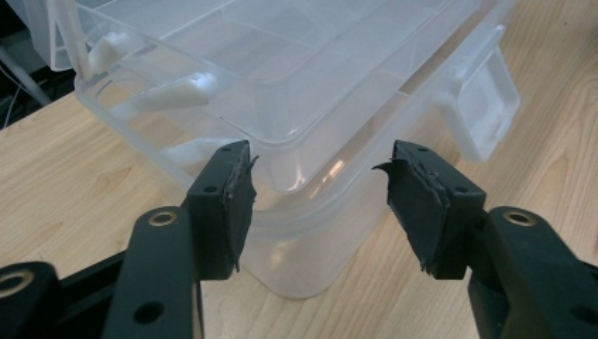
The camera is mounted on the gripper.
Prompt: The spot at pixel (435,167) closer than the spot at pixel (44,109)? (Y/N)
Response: Y

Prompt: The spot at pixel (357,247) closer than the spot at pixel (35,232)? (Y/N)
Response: Y

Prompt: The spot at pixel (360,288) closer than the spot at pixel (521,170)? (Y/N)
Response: Y

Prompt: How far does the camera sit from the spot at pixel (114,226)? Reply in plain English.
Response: The spot at pixel (114,226) has a depth from the camera of 23.7 cm.

